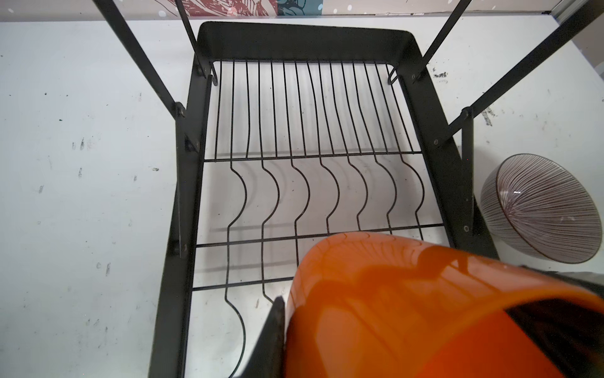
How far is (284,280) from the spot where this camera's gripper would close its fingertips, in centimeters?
13.3

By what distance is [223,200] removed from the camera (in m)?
0.249

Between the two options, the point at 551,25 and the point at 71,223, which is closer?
the point at 71,223

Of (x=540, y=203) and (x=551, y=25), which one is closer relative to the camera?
(x=540, y=203)

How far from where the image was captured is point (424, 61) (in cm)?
26.0

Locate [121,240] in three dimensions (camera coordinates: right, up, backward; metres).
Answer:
(-0.195, -0.057, -0.230)

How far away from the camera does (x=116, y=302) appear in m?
0.210

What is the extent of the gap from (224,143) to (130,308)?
190 millimetres

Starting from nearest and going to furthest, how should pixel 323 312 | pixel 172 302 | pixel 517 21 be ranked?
pixel 323 312 → pixel 172 302 → pixel 517 21

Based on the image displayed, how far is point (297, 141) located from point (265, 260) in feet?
0.467

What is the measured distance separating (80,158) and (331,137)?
0.311m

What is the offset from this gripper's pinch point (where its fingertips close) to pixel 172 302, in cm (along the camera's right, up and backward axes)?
(-10.3, -3.8, -7.6)

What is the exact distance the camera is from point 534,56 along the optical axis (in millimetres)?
152

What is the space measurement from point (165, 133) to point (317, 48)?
23.5 cm

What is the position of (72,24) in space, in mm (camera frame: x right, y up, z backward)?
(-360, 235, -333)

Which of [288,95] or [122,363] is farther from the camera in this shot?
[288,95]

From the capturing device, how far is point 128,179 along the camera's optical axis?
0.833 feet

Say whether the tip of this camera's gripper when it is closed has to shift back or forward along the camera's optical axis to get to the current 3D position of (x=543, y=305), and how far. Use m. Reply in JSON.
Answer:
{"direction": "back", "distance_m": 0.019}

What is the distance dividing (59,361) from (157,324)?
0.447 ft

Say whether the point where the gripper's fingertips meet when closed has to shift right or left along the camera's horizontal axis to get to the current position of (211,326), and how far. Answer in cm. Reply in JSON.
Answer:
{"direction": "left", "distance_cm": 8.8}

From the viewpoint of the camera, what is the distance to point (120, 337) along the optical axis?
7.91 inches

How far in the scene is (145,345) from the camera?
201 millimetres

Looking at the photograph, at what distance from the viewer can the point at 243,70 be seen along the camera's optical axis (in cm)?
31.7

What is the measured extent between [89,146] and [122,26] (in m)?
0.230

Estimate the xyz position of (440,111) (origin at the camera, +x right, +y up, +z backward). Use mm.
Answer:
(162, 78, -246)

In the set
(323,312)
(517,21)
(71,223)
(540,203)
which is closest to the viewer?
(323,312)

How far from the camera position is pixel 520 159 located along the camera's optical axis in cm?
25.1
